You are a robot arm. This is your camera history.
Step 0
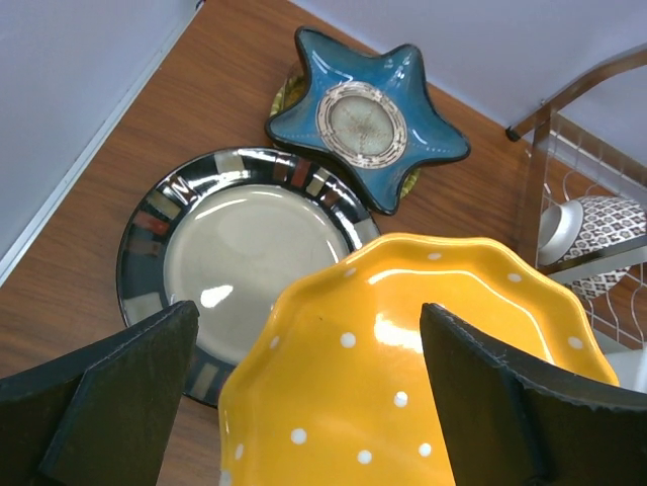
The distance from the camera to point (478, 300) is 19.6 centimeters.
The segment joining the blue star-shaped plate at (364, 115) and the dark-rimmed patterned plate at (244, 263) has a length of 21.2 centimeters.
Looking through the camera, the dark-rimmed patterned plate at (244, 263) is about 33.6 centimeters away.
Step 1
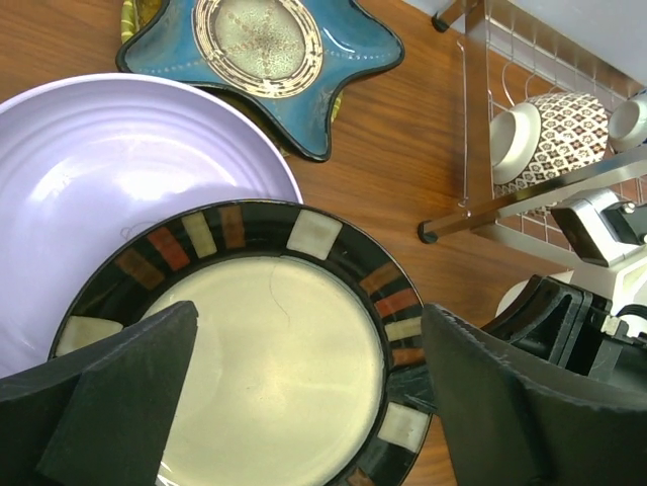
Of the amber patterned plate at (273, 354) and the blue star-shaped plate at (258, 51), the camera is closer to the amber patterned plate.
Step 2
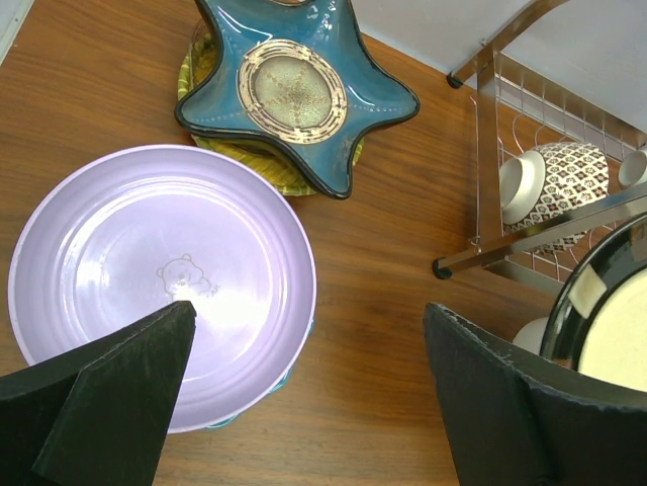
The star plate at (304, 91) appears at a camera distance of 36.1 centimeters.
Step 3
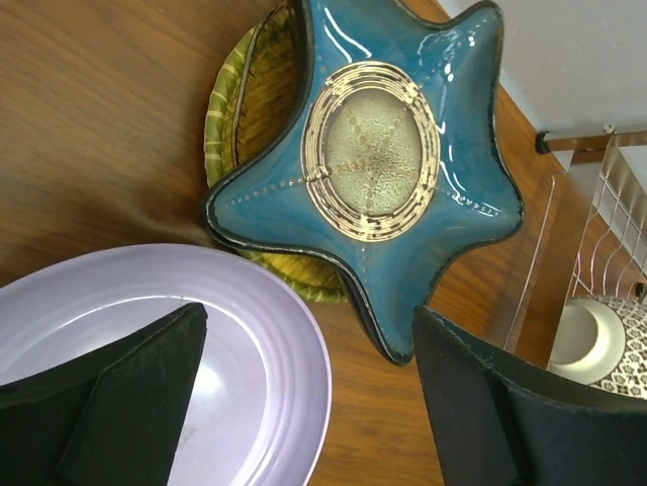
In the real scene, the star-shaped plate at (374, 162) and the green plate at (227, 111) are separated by 8.9 centimeters, point to point.
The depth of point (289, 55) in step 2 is 36.4 centimeters.
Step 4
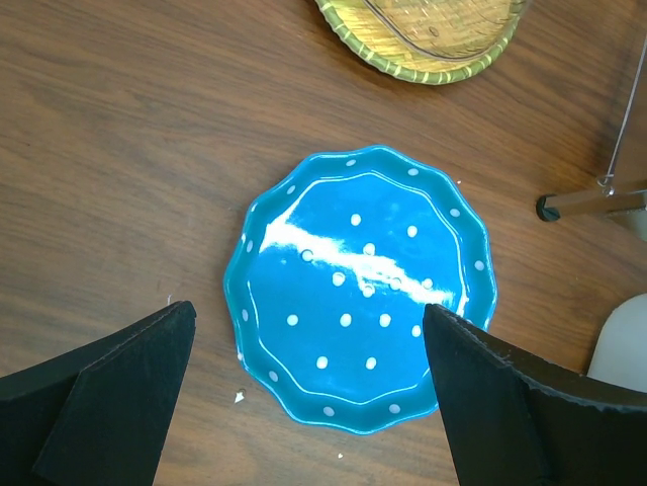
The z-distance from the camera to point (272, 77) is 27.8 centimeters.
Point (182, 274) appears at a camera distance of 26.0 centimeters.
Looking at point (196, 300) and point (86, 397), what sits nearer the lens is point (86, 397).
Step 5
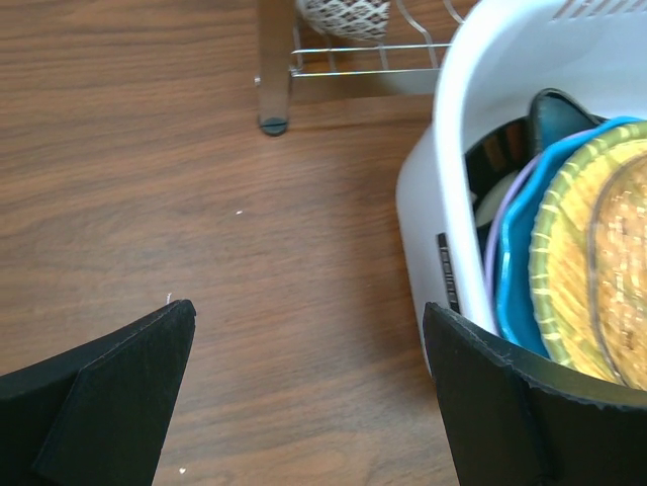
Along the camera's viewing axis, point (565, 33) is 21.4 centimeters out.
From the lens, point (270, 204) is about 30.5 centimeters away.
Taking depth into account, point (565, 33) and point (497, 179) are 9.7 centimeters apart.
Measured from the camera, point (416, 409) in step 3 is 34.1 centimeters away.
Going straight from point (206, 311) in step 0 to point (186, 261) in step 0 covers 4.4 centimeters.
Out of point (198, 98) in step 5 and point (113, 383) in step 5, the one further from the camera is point (198, 98) in step 5.
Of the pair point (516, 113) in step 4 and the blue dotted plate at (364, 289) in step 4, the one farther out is point (516, 113) in step 4.
